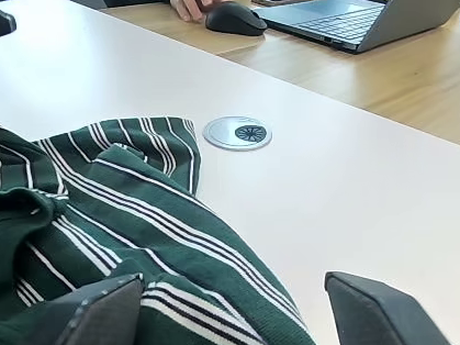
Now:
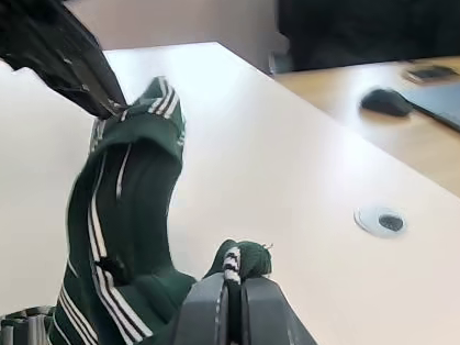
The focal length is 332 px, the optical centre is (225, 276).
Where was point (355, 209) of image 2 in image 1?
[204, 126]
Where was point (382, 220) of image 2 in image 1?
[240, 132]
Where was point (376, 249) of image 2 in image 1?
[234, 165]
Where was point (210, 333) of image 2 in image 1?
on the gripper
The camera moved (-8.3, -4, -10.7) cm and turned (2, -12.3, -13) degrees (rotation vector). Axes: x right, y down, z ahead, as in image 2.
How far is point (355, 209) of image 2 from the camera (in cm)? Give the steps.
Match in image 1: (204, 126)
Lens distortion: small
With the camera's turn undone = (204, 126) rotated by (-2, 12.3, 13) degrees = (308, 144)
Disparity in y = 144 - 209 = -65 px
Pixels from centre = 144 - 276 = -132 px
Depth = (focal length * move down - pixels from centre * move ahead) / disparity = (332 * (-4) - (-132) * (-10.7)) / (-65) = (-1328 - 1412.4) / (-65) = -2740.4 / (-65) = 42.2 cm
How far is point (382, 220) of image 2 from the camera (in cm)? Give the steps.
Match in image 1: (240, 132)
Lens distortion: small
With the camera's turn undone = (240, 132) rotated by (-2, 12.3, 13) degrees = (344, 155)
Disparity in y = 155 - 220 = -65 px
Pixels from centre = 155 - 276 = -121 px
Depth = (focal length * move down - pixels from centre * move ahead) / disparity = (332 * (-4) - (-121) * (-10.7)) / (-65) = (-1328 - 1294.7) / (-65) = -2622.7 / (-65) = 40.3 cm
